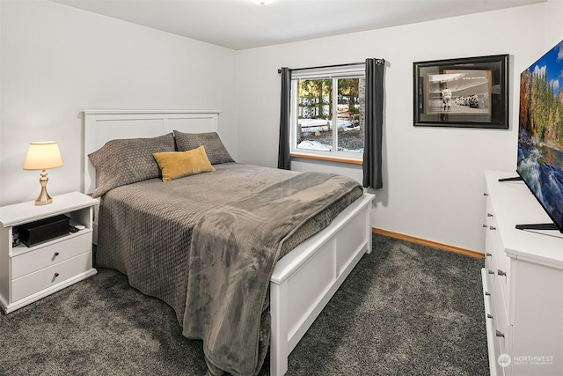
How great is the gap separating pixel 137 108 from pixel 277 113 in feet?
5.73

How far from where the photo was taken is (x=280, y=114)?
427 cm

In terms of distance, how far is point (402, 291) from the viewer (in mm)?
2482

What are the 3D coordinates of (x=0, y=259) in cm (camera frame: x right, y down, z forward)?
(-200, 51, 231)

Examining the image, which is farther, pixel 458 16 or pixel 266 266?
pixel 458 16

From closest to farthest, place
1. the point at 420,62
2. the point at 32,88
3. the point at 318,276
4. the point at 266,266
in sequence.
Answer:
1. the point at 266,266
2. the point at 318,276
3. the point at 32,88
4. the point at 420,62

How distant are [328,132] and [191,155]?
1784 millimetres

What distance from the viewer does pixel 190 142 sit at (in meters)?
3.59

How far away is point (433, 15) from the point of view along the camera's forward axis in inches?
117

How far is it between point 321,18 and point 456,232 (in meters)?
2.49

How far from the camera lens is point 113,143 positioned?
3020 millimetres

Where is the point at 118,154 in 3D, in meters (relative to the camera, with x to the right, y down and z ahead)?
(-1.48, -0.30, 2.95)

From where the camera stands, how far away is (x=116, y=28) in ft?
10.3

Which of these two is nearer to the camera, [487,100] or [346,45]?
[487,100]

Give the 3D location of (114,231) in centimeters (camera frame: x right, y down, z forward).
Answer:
(-134, 35, 262)

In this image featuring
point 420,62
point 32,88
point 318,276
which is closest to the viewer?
point 318,276

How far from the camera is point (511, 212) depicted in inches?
64.9

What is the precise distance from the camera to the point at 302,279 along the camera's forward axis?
1891mm

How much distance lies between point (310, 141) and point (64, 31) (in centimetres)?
283

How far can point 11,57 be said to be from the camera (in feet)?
8.22

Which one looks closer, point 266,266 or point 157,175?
point 266,266

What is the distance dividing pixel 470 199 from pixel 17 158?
4.01 meters

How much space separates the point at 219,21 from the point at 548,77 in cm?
277
